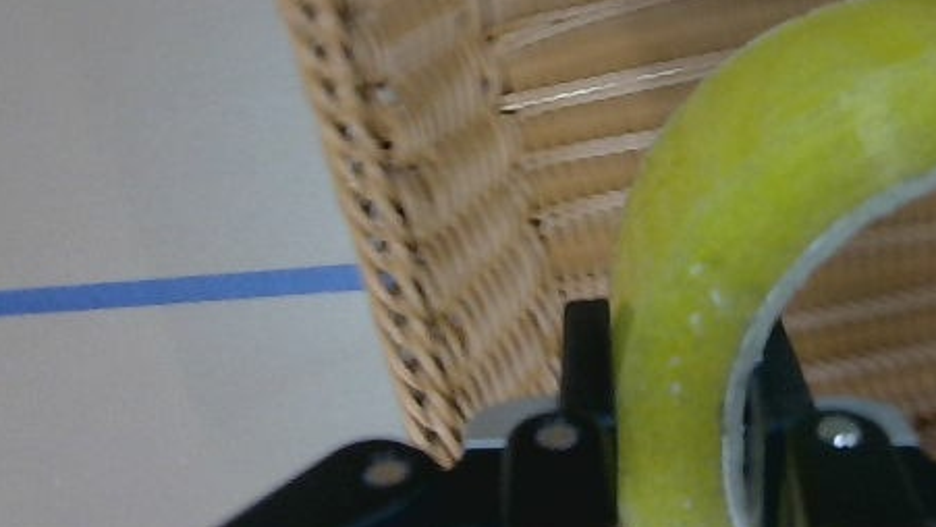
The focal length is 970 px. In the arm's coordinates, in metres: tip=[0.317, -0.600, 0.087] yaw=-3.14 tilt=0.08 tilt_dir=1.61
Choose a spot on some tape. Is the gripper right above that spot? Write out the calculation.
Tape: pixel (874, 102)
Spot straight below the gripper: (673, 356)
Error right in the image ≈ 0.021 m
Error up in the image ≈ 0.052 m
Image right, in the arm's axes = (cos(yaw), sin(yaw)) = (cos(-3.14), sin(-3.14)) = (-1.000, -0.002)
Image up, in the arm's axes = (-sin(yaw), cos(yaw)) = (0.002, -1.000)
Move = error right × image right + error up × image up = 0.021 × (-1.000, -0.002) + 0.052 × (0.002, -1.000) = (-0.021, -0.052) m
New position = tip + move = (0.317, -0.600) + (-0.021, -0.052) = (0.296, -0.652) m
Distance to move = √((-0.021)² + (-0.052)²) = 0.056 m
Lined up (within 0.02 m)? 0.056 ≥ 0.02, so no
